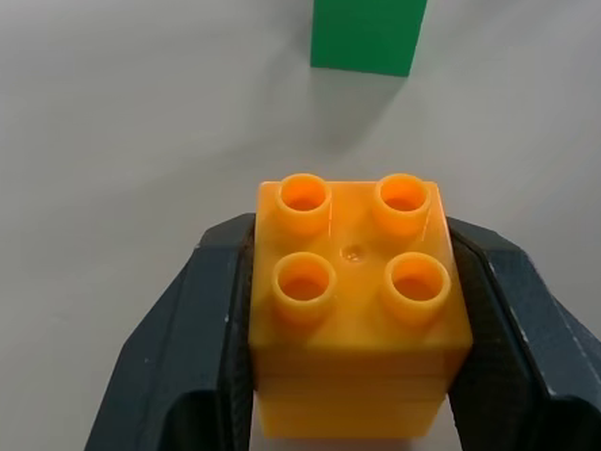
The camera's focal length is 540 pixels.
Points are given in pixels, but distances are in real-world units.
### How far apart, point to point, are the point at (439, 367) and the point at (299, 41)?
5 inches

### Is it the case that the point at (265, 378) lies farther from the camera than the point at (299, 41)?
no

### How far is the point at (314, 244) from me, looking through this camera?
3 inches

